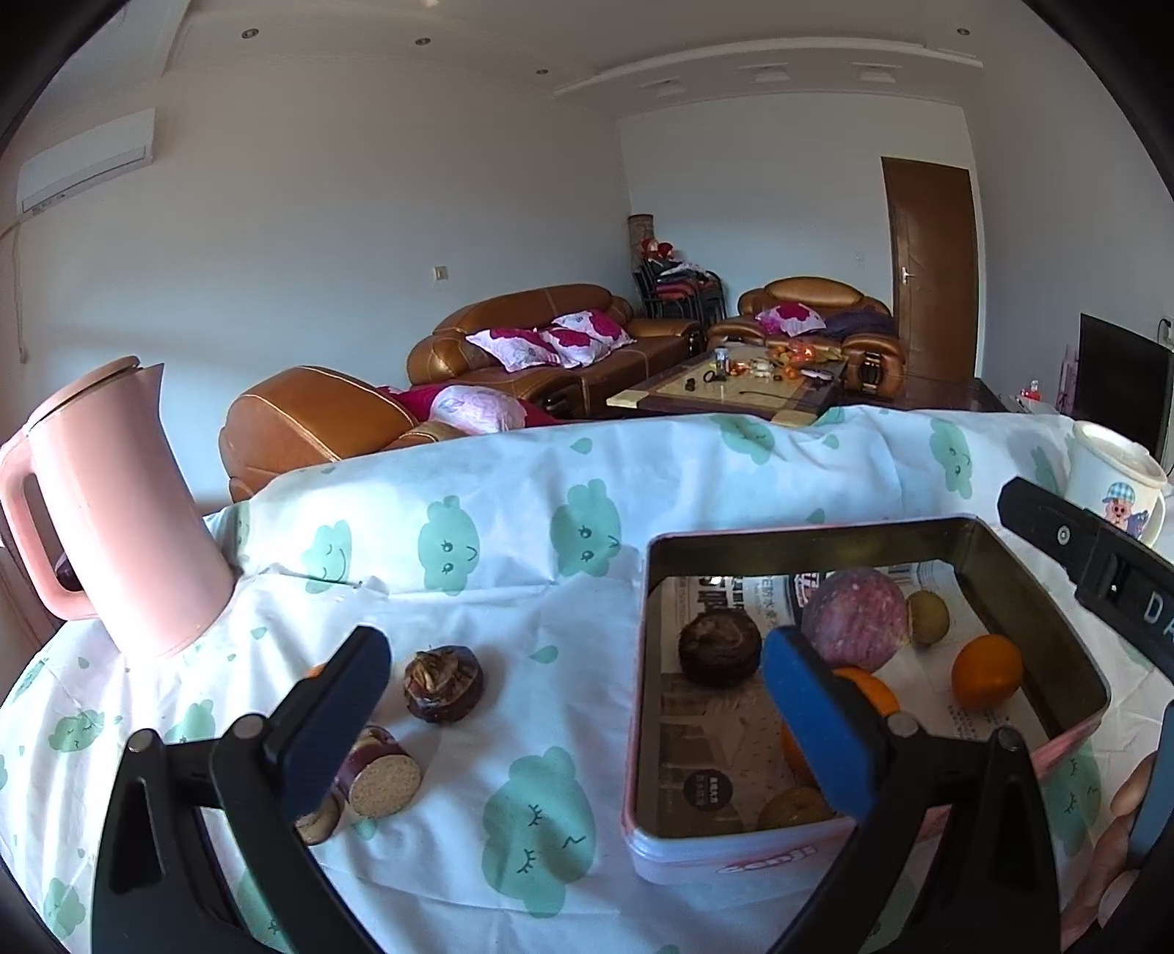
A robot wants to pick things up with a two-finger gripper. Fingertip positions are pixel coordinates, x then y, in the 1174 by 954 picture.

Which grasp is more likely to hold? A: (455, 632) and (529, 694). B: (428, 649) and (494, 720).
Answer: B

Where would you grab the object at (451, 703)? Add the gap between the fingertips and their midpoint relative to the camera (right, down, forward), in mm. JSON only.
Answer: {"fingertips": [[406, 655], [498, 728]], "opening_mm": 73, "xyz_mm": [-60, 88, 192]}

